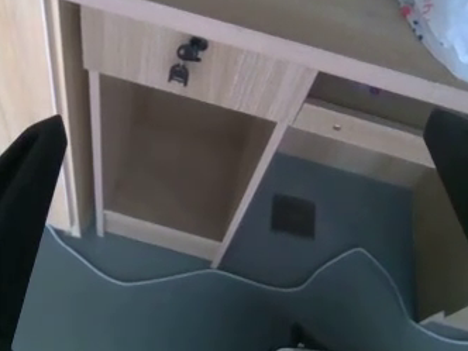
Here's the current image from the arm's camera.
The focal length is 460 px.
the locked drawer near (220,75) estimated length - 28.7 centimeters
